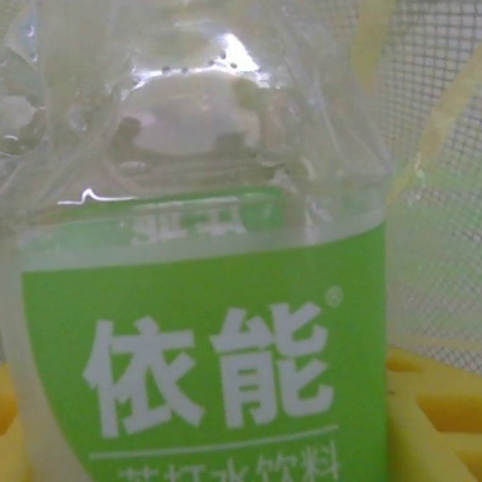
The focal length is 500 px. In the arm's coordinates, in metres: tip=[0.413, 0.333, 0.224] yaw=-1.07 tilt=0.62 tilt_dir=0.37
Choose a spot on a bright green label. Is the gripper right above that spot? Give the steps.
Bright green label: pixel (203, 294)
Going straight down, the gripper lands at: (224, 367)
Offset right in the picture ≈ -0.007 m
Offset up in the picture ≈ 0.017 m
Picture right, in the arm's axes = (cos(yaw), sin(yaw)) = (cos(-1.07), sin(-1.07)) = (0.480, -0.877)
Picture up, in the arm's axes = (-sin(yaw), cos(yaw)) = (0.877, 0.480)
Move = offset right * picture right + offset up * picture up = -0.007 * (0.480, -0.877) + 0.017 * (0.877, 0.480) = (0.012, 0.014) m
Goal = tip + move = (0.413, 0.333) + (0.012, 0.014) = (0.425, 0.347) m
Length of the move = sqrt(0.012^2 + 0.014^2) = 0.018 m
Lined up (within 0.02 m)? 0.018 < 0.02, so yes
